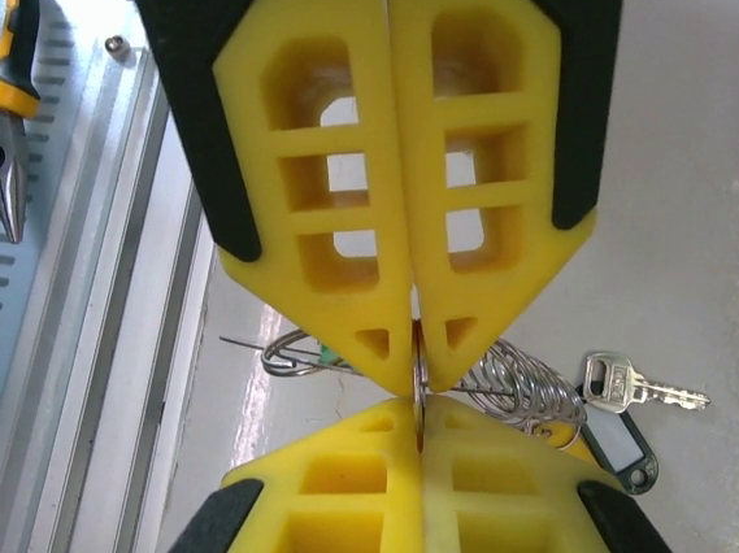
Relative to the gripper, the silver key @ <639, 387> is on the right.
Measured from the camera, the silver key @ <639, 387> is 8.6 in away.
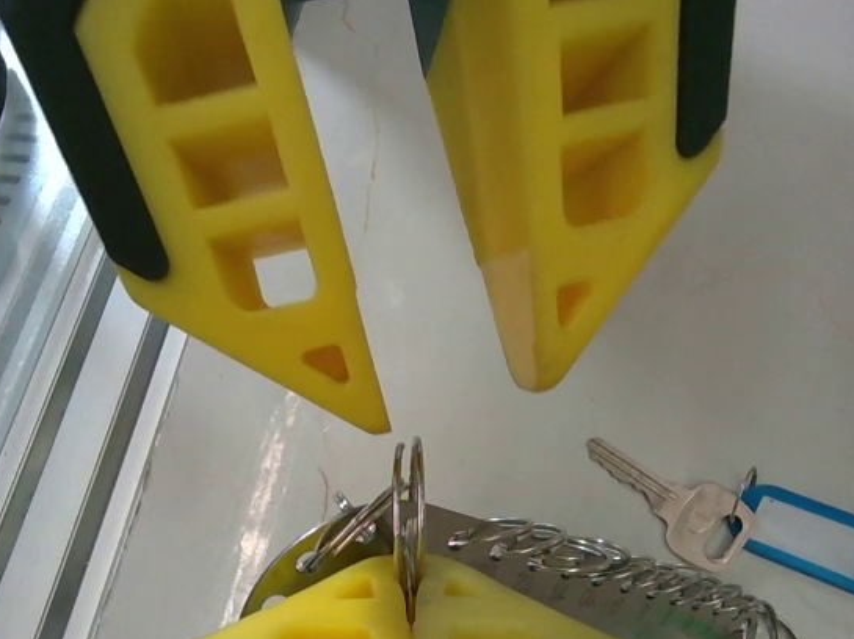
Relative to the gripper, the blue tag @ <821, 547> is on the right.
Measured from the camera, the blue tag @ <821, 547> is 7.1 in away.
